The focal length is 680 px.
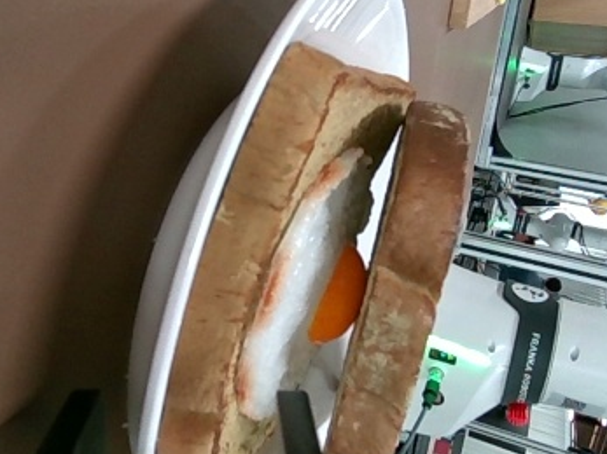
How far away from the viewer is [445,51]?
2.099ft

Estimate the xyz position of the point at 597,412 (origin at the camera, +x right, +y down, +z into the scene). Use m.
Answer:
(0.288, 0.183, 0.720)

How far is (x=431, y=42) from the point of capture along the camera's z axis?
1.807 ft

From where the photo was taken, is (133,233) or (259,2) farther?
(259,2)

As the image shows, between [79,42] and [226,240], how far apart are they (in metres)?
0.064

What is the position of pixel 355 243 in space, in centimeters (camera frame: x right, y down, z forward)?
(1.7, 0.5, 23.3)

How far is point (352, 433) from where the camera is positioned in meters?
0.200

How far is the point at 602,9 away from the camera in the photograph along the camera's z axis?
2.604 m

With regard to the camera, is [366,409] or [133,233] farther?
[366,409]

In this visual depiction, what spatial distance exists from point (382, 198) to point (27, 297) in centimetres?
17.2

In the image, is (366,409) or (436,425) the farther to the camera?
(436,425)

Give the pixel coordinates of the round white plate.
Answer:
(161, 323)

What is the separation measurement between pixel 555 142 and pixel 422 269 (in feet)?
7.626

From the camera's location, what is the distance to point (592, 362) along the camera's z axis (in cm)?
70.0

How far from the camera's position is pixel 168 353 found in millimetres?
138

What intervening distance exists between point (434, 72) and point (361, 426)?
17.69 inches

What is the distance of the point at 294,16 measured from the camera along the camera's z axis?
146 millimetres

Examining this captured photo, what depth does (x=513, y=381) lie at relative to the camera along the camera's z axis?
0.715 meters
